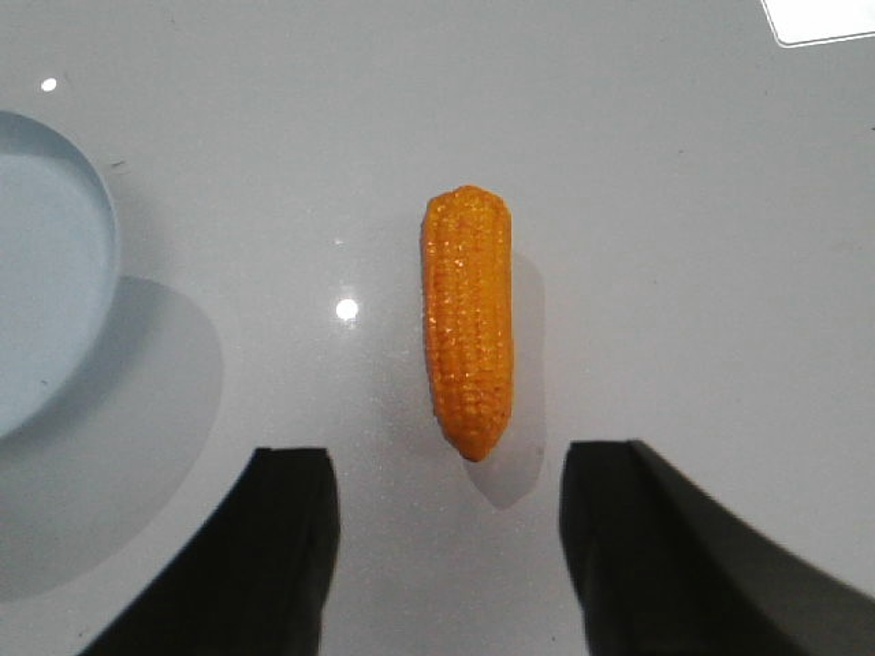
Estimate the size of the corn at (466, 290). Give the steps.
True size ≈ 13.5 cm
Opposite edges: (465, 186), (470, 459)
Size in the image = sqrt((470 - 465)^2 + (459 - 186)^2) = 273 px
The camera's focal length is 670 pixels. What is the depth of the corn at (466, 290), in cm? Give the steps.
Distance from the camera = focal length * true size / size in the image = 670 * 13.5 / 273 = 33.1 cm
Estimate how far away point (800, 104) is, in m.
0.378
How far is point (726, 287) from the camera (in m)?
0.335
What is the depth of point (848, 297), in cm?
32.3
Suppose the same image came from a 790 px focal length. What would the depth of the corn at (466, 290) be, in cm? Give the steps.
Distance from the camera = focal length * true size / size in the image = 790 * 13.5 / 273 = 39.1 cm
